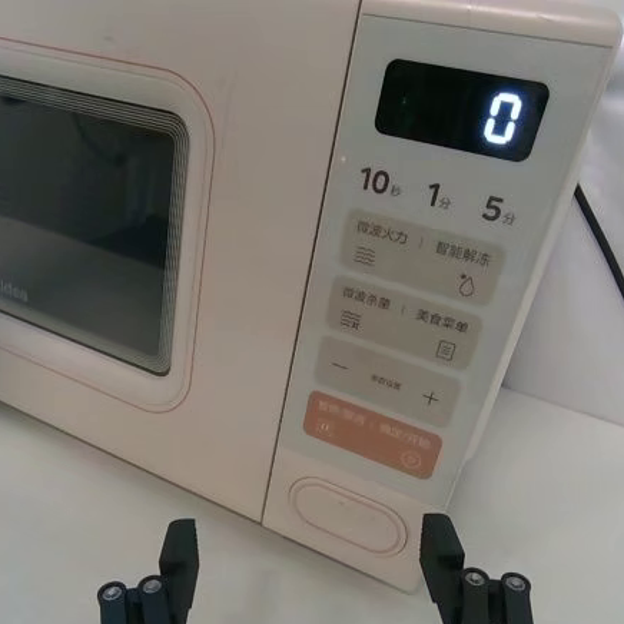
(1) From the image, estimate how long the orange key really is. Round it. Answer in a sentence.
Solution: I make the orange key about 0.06 m.
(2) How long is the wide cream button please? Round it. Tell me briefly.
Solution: Roughly 0.06 m at its longest.
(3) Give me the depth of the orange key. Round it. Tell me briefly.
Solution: Roughly 0.24 m from the viewpoint.
